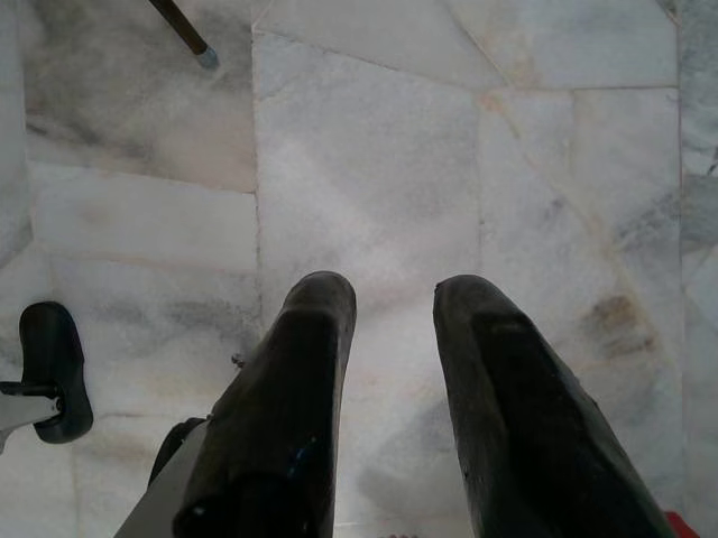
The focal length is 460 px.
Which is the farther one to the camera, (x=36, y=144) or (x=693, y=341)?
(x=693, y=341)

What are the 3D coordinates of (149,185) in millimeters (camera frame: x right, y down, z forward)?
(-296, -114, 644)

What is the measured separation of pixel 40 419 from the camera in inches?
23.98

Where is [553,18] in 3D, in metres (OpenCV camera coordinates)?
(0.295, -0.371, 0.672)

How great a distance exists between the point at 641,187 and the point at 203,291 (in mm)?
683

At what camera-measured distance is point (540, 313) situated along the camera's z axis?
0.692 m

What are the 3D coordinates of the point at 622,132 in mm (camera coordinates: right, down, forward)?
(407, -204, 688)

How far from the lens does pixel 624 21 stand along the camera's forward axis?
681 millimetres

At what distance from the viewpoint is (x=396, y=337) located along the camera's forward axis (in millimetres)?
676

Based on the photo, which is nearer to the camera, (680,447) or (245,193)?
(245,193)

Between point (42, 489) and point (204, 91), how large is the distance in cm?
62.0

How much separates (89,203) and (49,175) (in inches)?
2.59

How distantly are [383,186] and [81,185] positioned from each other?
0.430 metres

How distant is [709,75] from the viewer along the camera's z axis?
0.695 m

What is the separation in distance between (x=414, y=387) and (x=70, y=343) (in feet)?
1.638

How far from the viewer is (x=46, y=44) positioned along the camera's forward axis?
62.8 cm

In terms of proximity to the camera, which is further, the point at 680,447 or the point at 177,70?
the point at 680,447

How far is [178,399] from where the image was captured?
0.661 m

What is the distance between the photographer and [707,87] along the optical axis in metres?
0.696

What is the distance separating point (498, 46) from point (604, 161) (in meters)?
0.238

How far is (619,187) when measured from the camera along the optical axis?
27.24 inches
